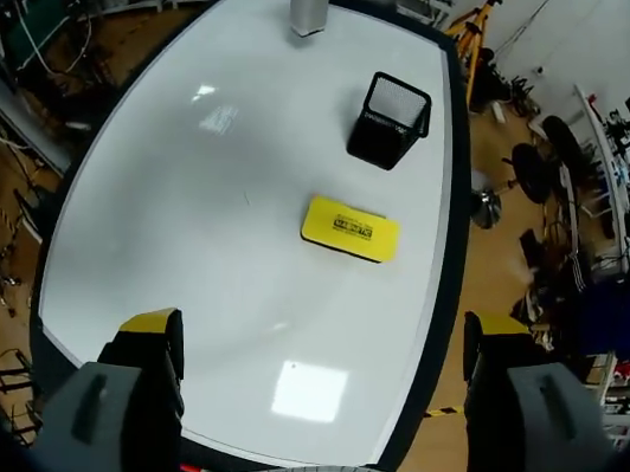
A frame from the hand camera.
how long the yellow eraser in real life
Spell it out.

Eleven centimetres

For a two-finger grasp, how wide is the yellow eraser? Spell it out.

Five centimetres

